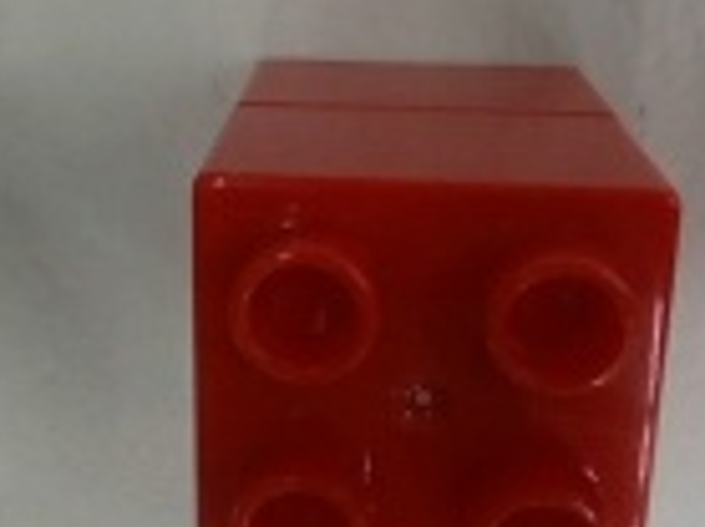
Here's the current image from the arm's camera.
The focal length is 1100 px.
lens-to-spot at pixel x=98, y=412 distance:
0.120 m
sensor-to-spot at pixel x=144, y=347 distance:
0.117 m
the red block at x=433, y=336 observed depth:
0.073 m
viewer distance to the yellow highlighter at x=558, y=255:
Yellow highlighter not found
